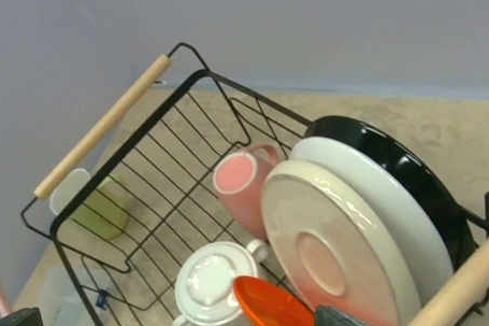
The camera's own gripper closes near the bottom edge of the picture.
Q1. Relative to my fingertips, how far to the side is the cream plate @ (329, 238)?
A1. Just about 138 mm right.

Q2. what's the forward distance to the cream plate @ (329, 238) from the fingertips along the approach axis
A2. Roughly 201 mm.

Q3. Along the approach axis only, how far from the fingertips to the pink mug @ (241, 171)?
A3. Roughly 332 mm.

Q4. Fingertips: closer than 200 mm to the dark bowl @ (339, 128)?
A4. nope

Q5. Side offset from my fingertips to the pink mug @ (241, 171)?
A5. Approximately 75 mm right.

